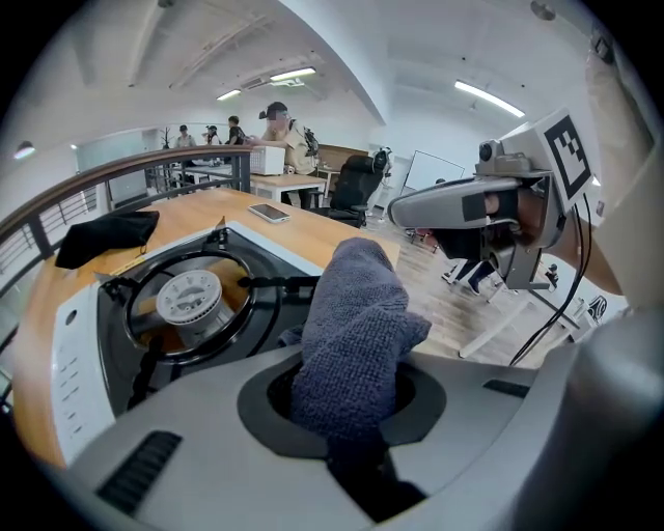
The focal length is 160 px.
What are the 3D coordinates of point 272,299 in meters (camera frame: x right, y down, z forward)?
(-0.053, 0.031, 0.132)

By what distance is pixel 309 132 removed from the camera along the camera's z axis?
1.462 meters

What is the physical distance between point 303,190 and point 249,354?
1.947 m

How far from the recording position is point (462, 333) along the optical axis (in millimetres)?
1119

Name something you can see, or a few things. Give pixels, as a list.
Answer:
- cloth [358, 322]

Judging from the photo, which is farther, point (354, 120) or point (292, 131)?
point (354, 120)

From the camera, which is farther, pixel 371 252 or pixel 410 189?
pixel 410 189

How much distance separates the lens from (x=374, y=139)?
307.6 cm

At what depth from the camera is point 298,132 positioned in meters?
1.292

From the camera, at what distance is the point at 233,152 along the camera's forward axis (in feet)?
2.549

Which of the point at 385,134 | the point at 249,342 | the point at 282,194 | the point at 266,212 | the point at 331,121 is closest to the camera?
the point at 249,342

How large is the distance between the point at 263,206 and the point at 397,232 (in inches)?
108.74

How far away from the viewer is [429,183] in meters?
2.953

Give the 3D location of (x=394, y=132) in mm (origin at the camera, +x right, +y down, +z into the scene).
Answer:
(1425, -3016, 2784)

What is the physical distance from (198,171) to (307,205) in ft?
4.443

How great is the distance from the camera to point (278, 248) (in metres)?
0.207

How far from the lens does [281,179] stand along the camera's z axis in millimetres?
1231

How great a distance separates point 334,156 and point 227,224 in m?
4.574
